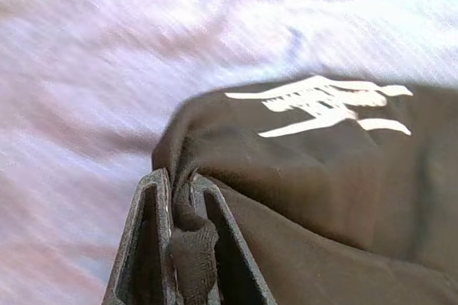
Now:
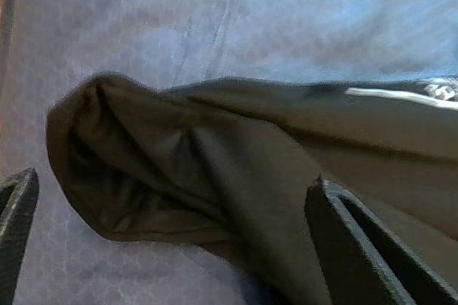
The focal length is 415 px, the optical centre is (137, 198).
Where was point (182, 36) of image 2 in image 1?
[32, 27]
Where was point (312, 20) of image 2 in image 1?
[155, 18]
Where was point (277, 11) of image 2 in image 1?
[122, 9]
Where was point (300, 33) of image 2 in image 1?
[142, 29]
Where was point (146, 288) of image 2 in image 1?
out of view
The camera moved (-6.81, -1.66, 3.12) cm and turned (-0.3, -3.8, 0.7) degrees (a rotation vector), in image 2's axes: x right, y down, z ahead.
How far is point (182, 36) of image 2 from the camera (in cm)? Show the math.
Same point in image 1: (32, 27)
Lens distortion: small
Corrected for the turn = (32, 27) rotated by (0.3, 3.8, -0.7) degrees = (59, 28)
Parallax in x = 59 − 182 = -123 px
Pixels from centre = 59 − 137 = -78 px
Depth = (focal length × move right − pixels from centre × move ahead) / parallax = (415 × (-6.81) − (-78) × 3.12) / (-123) = (-2826.15 − (-243.36)) / (-123) = -2582.79 / (-123) = 21.0 cm
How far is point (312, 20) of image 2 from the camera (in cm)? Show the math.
Same point in image 1: (155, 18)
Lens distortion: small
Corrected for the turn = (155, 18) rotated by (0.3, 3.8, -0.7) degrees = (181, 14)
Parallax in x = 181 − 312 = -131 px
Pixels from centre = 181 − 137 = 44 px
Depth = (focal length × move right − pixels from centre × move ahead) / parallax = (415 × (-6.81) − 44 × 3.12) / (-131) = (-2826.15 − 137.28) / (-131) = -2963.43 / (-131) = 22.6 cm
